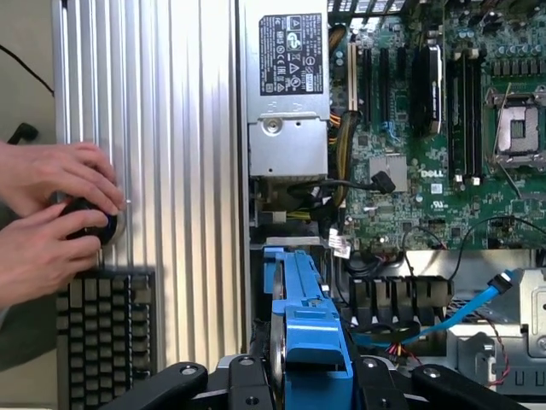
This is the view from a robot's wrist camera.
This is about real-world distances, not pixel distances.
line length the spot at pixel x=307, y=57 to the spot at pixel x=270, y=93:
1.6 inches
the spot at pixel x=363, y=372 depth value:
3.7 inches
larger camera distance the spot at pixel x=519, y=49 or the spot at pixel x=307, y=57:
The spot at pixel x=519, y=49
